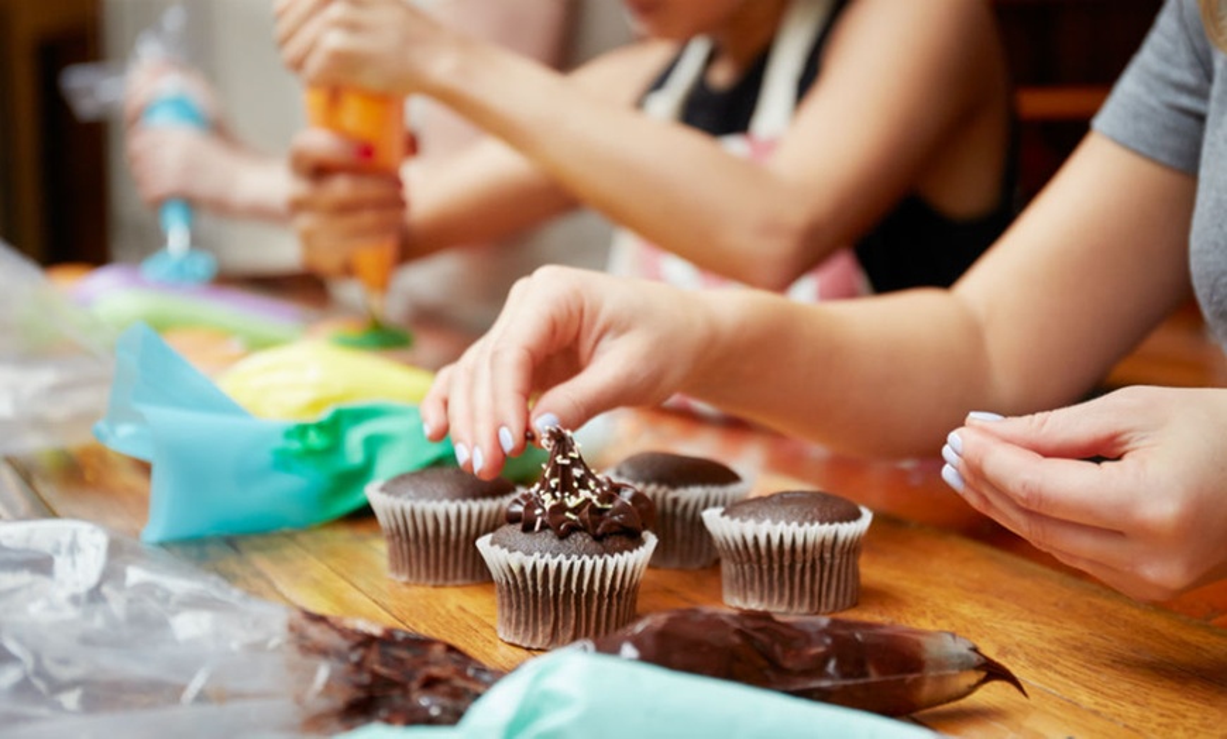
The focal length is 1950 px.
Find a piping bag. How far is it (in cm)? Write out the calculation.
Pixel: (385, 158)
Opposite edges: (357, 90), (382, 347)
Apparent size = sqrt((382 - 357)**2 + (347 - 90)**2) = 258 px
Real size ~ 16.5 cm
Depth = focal length * real size / apparent size = 1950 * 16.5 / 258 = 124.7 cm
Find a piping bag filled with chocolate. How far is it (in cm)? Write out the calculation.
Pixel: (814, 657)
Opposite edges: (577, 645), (1021, 683)
Apparent size = sqrt((1021 - 577)**2 + (683 - 645)**2) = 446 px
Real size ~ 15.1 cm
Depth = focal length * real size / apparent size = 1950 * 15.1 / 446 = 66.0 cm
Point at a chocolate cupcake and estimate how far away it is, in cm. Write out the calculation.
Pixel: (567, 553)
Opposite edges: (542, 646), (570, 435)
Apparent size = sqrt((570 - 542)**2 + (646 - 435)**2) = 213 px
Real size ~ 8.5 cm
Depth = focal length * real size / apparent size = 1950 * 8.5 / 213 = 77.8 cm
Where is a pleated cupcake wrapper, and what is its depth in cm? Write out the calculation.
Pixel: (563, 593)
Opposite edges: (498, 600), (638, 585)
Apparent size = sqrt((638 - 498)**2 + (600 - 585)**2) = 141 px
Real size ~ 5.5 cm
Depth = focal length * real size / apparent size = 1950 * 5.5 / 141 = 76.1 cm
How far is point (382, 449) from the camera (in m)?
0.940
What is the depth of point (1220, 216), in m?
0.836
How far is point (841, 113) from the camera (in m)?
1.129
